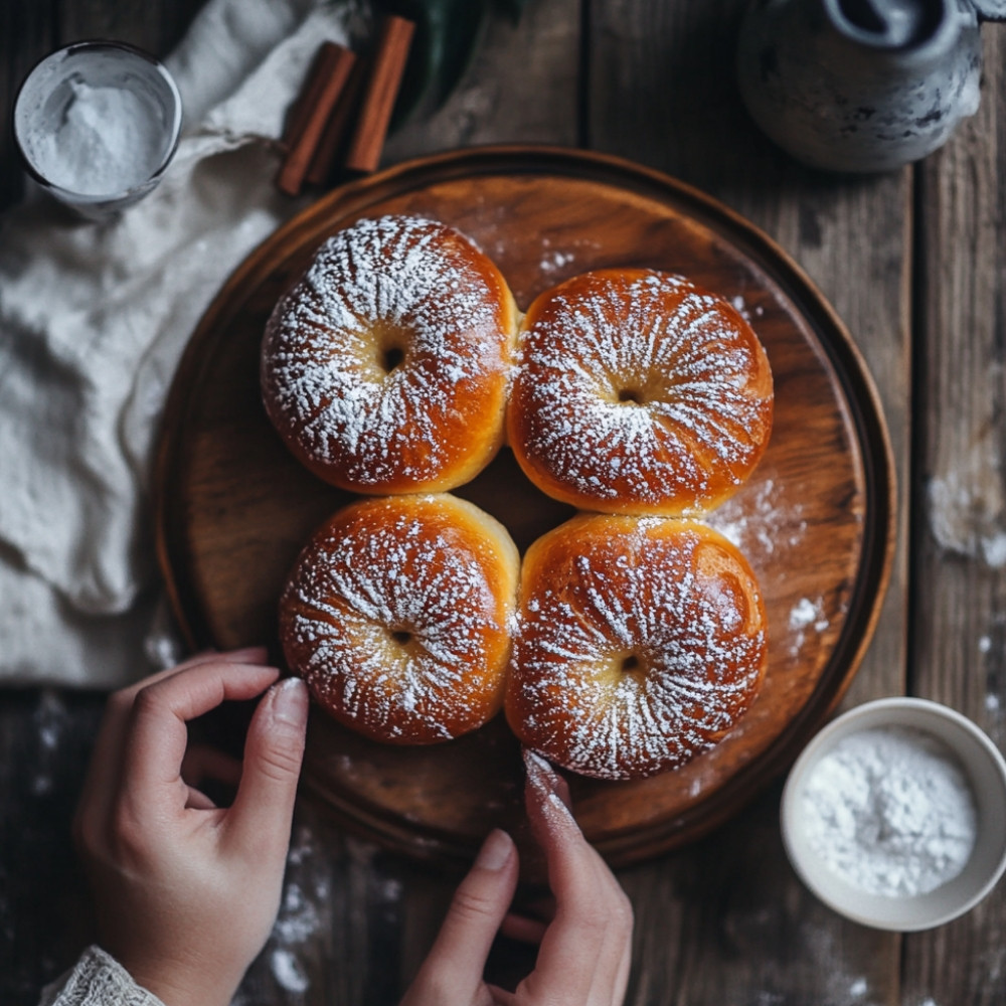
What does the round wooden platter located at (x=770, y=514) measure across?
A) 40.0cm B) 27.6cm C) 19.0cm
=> B) 27.6cm
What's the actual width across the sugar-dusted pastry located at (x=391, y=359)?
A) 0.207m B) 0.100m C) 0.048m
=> B) 0.100m
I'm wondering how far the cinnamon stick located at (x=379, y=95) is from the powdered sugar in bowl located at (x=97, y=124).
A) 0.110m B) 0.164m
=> A) 0.110m
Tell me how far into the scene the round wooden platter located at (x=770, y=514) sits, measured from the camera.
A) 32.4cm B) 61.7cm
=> B) 61.7cm
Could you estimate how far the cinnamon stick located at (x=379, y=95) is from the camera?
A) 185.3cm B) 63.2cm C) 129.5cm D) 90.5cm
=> B) 63.2cm
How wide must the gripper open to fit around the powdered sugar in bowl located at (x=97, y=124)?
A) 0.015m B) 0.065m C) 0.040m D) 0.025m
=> B) 0.065m
